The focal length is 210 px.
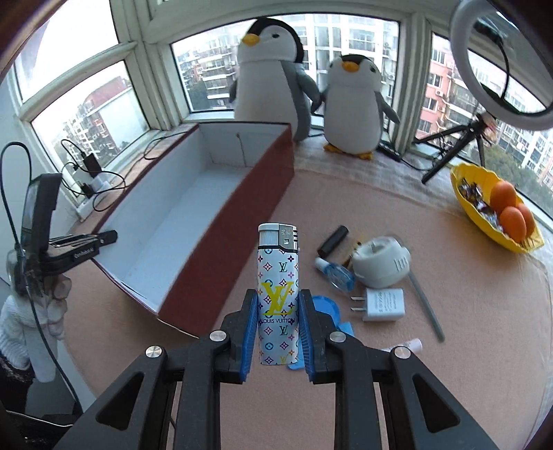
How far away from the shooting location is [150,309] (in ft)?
0.484

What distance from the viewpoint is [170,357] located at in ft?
0.216

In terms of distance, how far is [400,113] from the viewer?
34.1 centimetres

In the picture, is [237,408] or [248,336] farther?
[237,408]

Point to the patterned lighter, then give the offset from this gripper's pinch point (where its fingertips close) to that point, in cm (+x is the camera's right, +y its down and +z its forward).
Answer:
[277, 298], offset (-0.1, -0.6, -1.7)

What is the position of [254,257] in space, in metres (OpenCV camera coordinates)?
(-0.031, 0.022, 0.285)

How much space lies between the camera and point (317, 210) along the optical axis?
1.060ft

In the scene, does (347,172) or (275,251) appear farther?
(347,172)

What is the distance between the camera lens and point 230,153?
0.388m

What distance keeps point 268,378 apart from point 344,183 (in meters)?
0.321

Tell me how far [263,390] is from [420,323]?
0.662 ft

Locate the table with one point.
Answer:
(449, 346)

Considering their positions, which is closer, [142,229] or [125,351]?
[125,351]

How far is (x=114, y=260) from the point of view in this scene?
256 mm

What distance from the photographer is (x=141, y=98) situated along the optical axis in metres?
0.486

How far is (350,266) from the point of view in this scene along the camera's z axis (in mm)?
251

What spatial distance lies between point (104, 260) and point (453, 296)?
1.649 ft

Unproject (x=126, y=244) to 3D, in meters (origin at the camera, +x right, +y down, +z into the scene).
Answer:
(-0.238, 0.007, 0.276)

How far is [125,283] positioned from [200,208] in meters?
0.183
